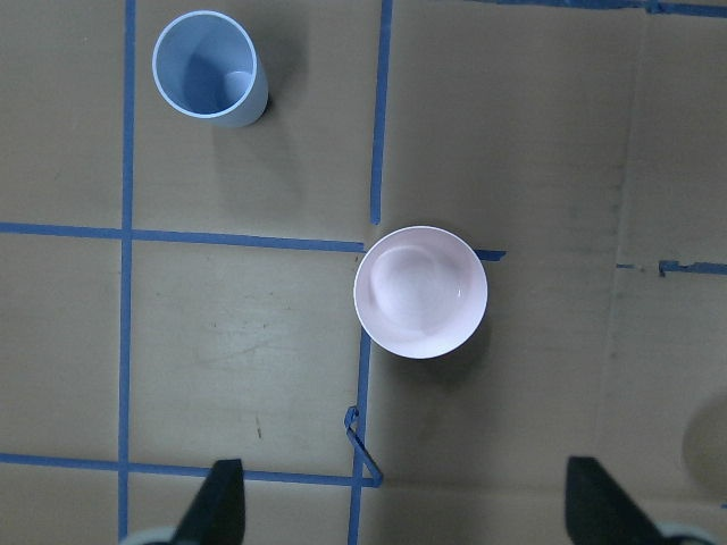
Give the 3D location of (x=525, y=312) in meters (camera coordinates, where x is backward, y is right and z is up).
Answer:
(-0.515, 0.154, -0.040)

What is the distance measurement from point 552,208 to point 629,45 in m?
0.16

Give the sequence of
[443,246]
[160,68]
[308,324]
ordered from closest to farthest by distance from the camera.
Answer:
[160,68] → [443,246] → [308,324]

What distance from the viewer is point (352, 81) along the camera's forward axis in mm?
494

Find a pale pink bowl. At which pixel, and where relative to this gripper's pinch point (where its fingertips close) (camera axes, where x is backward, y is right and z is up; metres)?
(422, 291), offset (-0.350, 0.040, 0.040)

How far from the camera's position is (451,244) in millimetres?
477

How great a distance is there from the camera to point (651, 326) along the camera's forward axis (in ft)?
1.69

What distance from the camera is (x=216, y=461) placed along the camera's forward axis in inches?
21.07

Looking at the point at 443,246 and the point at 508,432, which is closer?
the point at 443,246

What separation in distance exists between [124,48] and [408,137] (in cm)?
28.1

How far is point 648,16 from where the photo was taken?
48.4 cm

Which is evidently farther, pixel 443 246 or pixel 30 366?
pixel 30 366

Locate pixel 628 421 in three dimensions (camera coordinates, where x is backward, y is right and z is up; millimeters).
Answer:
(-525, 260, -150)

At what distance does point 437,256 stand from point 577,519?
372 mm

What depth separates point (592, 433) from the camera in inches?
20.73

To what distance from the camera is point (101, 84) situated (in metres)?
0.50

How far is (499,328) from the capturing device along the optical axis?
0.52 m

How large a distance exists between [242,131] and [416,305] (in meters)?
0.24
